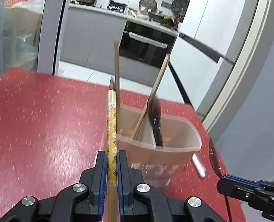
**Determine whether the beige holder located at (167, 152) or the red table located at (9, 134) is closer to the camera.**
the beige holder

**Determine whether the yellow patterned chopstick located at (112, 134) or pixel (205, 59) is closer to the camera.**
the yellow patterned chopstick located at (112, 134)

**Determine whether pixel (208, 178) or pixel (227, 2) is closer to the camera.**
pixel (208, 178)

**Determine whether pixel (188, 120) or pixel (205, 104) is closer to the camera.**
pixel (188, 120)

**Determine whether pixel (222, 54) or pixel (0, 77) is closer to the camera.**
pixel (0, 77)

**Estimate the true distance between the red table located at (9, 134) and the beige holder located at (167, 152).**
approximately 0.321 metres

